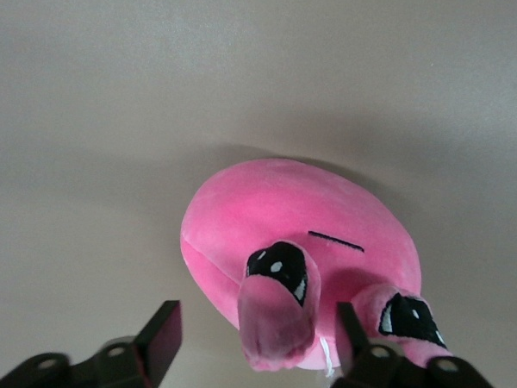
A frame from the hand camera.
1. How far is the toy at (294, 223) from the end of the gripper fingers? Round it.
6 centimeters.
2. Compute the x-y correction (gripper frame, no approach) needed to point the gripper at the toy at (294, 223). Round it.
Right 2 centimeters / up 5 centimeters.
